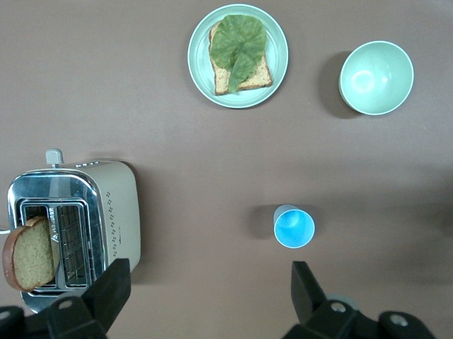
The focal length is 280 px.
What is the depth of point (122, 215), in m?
0.509
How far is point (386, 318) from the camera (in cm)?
9.9
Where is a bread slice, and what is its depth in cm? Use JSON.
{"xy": [30, 253], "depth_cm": 42.0}
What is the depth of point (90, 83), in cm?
58.1
